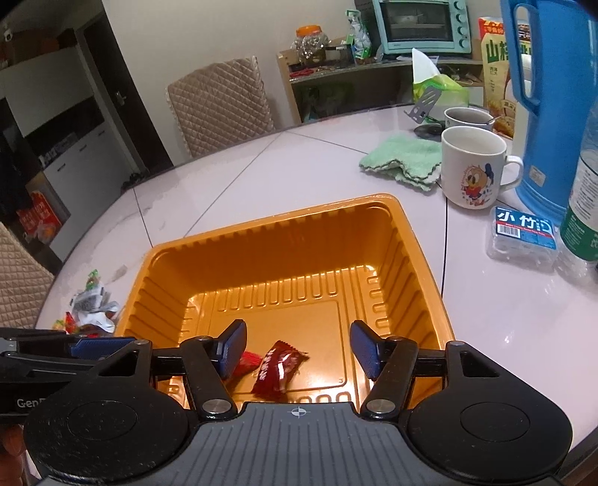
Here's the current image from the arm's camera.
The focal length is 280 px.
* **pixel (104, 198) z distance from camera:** 227.2 cm
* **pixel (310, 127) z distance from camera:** 60.3 cm
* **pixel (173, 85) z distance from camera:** 97.6 cm
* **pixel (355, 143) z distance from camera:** 49.5 cm
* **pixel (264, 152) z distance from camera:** 55.8 cm
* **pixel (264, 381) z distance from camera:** 21.1 cm
